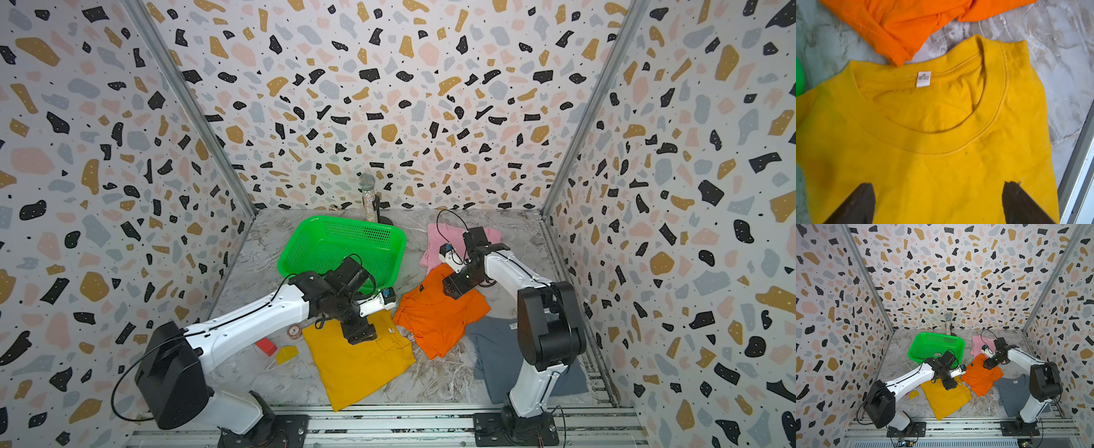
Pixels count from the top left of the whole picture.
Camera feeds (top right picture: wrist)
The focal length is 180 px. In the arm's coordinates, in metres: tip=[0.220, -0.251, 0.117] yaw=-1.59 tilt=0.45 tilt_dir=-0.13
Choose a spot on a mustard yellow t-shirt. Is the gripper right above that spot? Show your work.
Mustard yellow t-shirt: pixel (936, 145)
Spot straight below the gripper: (936, 138)
Error right in the picture: about 0.000 m
Error up in the picture: about -0.007 m
Picture right, in the arm's axes = (cos(yaw), sin(yaw)) = (cos(-1.59), sin(-1.59)) = (-0.019, -1.000)
Picture up, in the arm's axes = (-sin(yaw), cos(yaw)) = (1.000, -0.019)
Move = error right * picture right + error up * picture up = 0.000 * (-0.019, -1.000) + (-0.007) * (1.000, -0.019) = (-0.007, 0.000) m
Target = tip + move = (0.220, -0.251) + (-0.007, 0.000) = (0.213, -0.251) m
Length of the move = sqrt((-0.007)^2 + 0.000^2) = 0.007 m
Lined up (within 0.02 m)? 0.007 < 0.02, so yes
